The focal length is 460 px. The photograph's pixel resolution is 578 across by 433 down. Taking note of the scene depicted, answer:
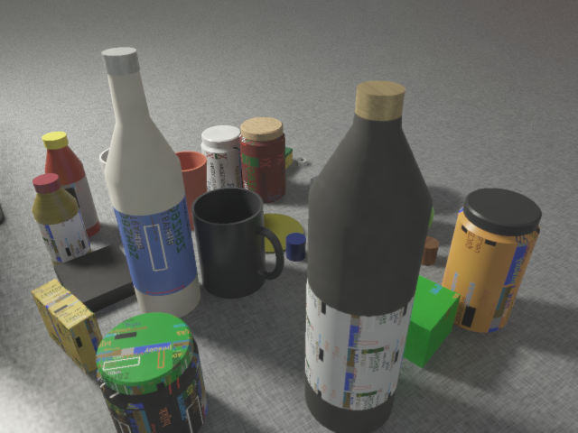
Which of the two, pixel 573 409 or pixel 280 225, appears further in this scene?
pixel 280 225

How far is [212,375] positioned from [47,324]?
193 millimetres

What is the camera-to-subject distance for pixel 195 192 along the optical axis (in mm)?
658

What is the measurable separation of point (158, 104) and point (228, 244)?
761mm

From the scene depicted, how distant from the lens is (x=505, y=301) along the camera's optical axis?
0.492 m

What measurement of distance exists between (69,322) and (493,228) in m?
0.425

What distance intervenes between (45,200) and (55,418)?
0.862ft

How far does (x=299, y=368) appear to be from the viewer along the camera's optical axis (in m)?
0.484

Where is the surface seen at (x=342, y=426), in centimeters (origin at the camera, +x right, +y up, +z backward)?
(4.9, -19.1, -41.5)

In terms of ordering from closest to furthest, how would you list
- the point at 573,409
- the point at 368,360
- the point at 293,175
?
the point at 368,360 < the point at 573,409 < the point at 293,175

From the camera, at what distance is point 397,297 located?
0.332 m

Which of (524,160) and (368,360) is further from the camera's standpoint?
(524,160)

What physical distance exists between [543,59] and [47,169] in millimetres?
1520

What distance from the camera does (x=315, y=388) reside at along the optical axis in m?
0.411

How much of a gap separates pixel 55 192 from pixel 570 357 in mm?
630

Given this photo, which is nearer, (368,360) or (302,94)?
(368,360)

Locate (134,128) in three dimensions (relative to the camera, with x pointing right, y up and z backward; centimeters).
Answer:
(-14.6, 8.3, -43.1)

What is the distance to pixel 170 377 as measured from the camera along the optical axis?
364 mm

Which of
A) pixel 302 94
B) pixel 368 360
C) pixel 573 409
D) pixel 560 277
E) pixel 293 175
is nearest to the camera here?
pixel 368 360

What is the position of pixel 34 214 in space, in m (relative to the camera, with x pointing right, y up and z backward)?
(-0.321, 0.003, -0.575)

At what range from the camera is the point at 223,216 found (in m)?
0.600

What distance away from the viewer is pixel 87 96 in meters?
1.215

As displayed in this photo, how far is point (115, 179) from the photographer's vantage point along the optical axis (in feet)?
1.454
